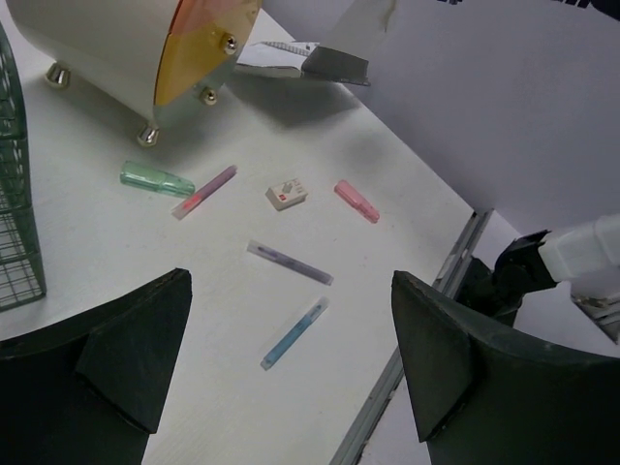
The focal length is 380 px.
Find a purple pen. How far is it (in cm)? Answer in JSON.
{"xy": [179, 212], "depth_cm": 44.8}
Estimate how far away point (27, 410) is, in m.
0.063
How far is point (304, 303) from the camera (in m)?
0.466
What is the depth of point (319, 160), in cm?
62.5
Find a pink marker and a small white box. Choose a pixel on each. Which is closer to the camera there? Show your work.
Pink marker: pixel (343, 188), depth: about 60.3 cm
Small white box: pixel (287, 194), depth: about 52.8 cm
Compare the depths: 52.8 < 60.3
Answer: small white box
